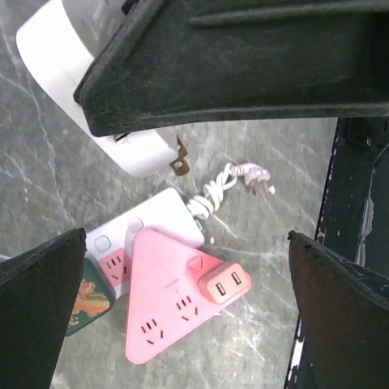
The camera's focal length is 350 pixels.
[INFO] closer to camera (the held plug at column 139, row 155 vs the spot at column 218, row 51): the spot at column 218, row 51
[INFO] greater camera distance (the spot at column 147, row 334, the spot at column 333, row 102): the spot at column 147, row 334
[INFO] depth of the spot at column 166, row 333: 14.0 inches
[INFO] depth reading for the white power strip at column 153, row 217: 15.9 inches
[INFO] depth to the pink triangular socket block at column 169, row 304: 14.2 inches
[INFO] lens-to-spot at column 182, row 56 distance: 3.2 inches
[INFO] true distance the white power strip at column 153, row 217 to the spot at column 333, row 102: 13.2 inches
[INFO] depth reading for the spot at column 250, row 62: 3.3 inches
